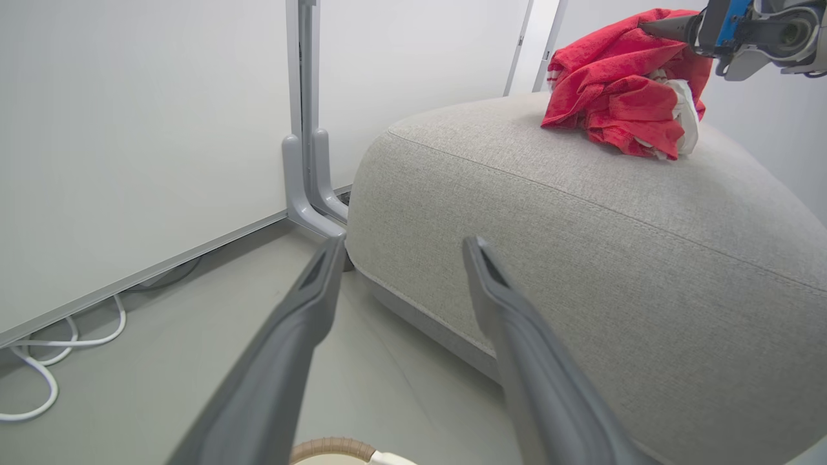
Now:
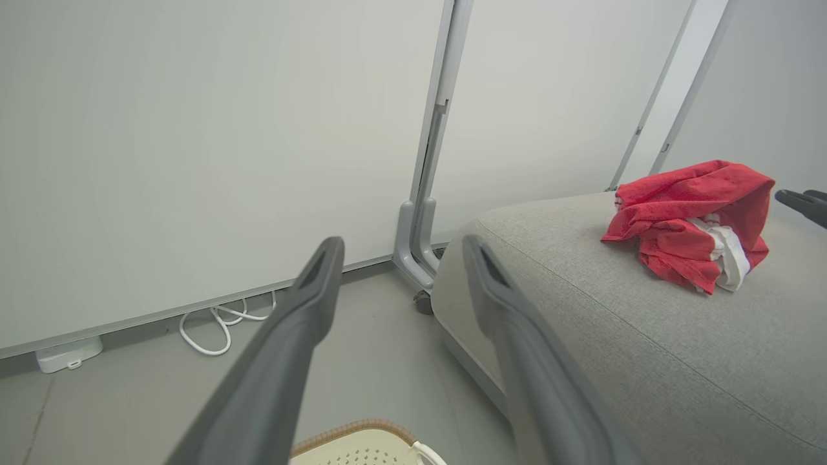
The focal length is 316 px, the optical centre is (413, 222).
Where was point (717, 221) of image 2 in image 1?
[665, 77]
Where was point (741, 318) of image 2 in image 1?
[712, 179]
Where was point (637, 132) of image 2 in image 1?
[519, 42]
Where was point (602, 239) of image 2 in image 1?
[542, 124]
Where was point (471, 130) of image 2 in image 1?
[353, 32]
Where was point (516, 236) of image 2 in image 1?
[443, 138]
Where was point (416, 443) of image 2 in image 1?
[375, 455]
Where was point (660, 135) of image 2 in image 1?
[541, 43]
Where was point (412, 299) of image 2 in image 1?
hidden
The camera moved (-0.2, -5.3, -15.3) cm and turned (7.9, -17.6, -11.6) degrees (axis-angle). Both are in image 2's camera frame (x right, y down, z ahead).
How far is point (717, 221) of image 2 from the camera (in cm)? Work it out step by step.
In image 1: (665, 77)
Lens distortion: too large to triangulate
Depth ≈ 40.4 cm
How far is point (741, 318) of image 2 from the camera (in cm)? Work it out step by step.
In image 1: (712, 179)
Lens distortion: too large to triangulate
Depth ≈ 36.2 cm
